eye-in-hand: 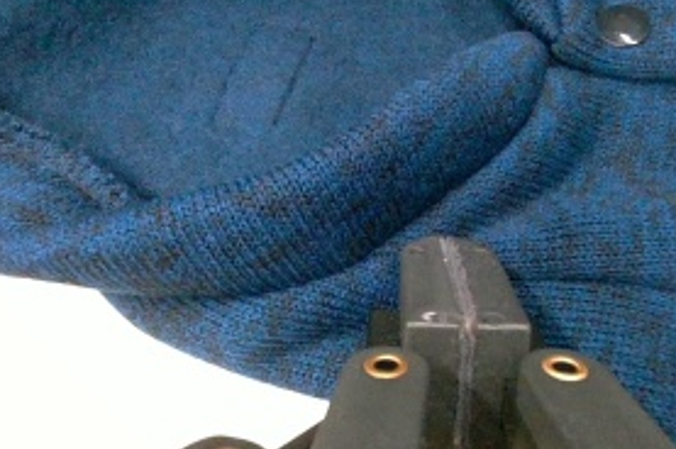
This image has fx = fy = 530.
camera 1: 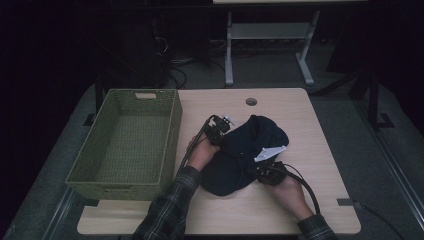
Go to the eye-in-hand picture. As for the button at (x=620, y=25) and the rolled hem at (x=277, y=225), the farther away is the button.
